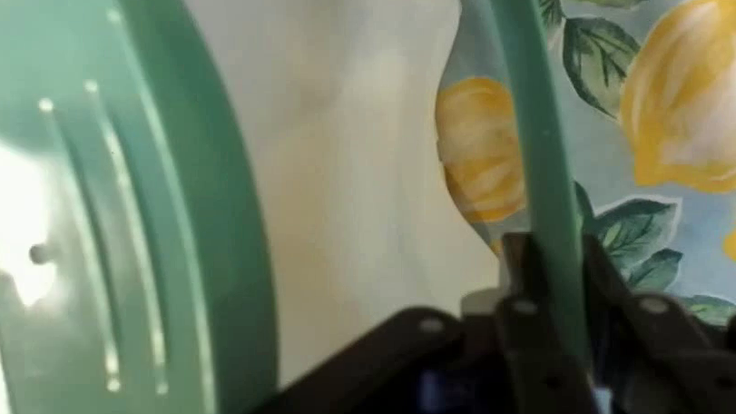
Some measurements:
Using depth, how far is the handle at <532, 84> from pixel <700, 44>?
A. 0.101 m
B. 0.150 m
B. 0.150 m
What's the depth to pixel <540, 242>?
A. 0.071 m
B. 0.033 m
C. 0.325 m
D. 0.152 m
D. 0.152 m
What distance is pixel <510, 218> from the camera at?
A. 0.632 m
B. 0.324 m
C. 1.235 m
B. 0.324 m
